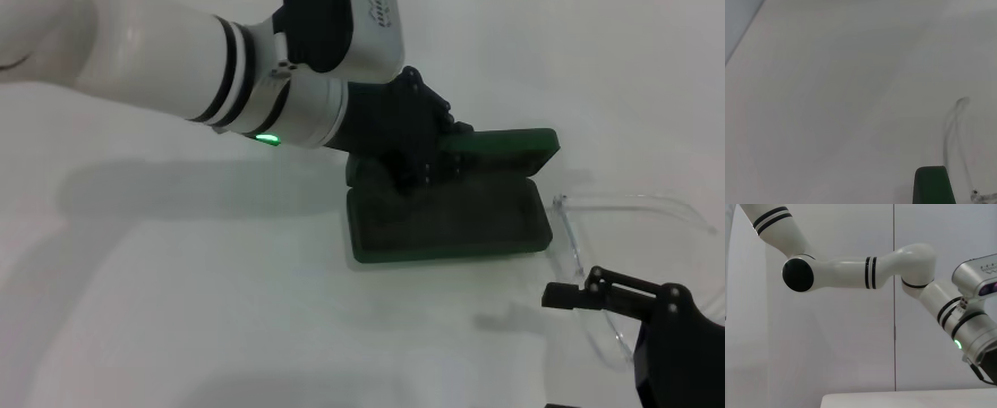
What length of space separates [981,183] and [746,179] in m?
0.213

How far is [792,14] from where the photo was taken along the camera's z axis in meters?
0.602

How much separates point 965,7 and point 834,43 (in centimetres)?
16.9

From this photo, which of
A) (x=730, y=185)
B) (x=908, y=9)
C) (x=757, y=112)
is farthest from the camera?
(x=908, y=9)

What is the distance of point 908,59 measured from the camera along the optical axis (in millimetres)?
457

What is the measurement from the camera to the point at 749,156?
0.406 m

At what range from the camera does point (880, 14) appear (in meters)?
0.541

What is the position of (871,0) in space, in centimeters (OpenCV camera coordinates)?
(1.5, -14.6, 57.6)

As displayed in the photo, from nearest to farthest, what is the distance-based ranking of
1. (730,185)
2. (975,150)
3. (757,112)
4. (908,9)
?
(975,150) < (730,185) < (757,112) < (908,9)

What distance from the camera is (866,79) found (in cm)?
45.0

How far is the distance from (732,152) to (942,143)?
0.212 meters

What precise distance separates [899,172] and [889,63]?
0.505 ft

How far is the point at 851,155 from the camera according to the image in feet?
1.228

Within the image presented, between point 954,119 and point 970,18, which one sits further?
point 970,18

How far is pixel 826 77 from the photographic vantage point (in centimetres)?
47.1

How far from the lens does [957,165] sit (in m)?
0.339

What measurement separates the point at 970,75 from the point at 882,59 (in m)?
0.105

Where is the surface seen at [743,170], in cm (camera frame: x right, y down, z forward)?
(-11.4, 6.7, 39.4)

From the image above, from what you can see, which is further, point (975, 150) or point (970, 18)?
point (970, 18)

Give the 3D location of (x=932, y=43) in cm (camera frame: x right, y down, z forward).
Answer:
(8.2, -6.8, 46.8)

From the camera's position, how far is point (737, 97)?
1.585 feet

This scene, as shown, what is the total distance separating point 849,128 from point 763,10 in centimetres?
32.6

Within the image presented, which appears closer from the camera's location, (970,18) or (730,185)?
(730,185)
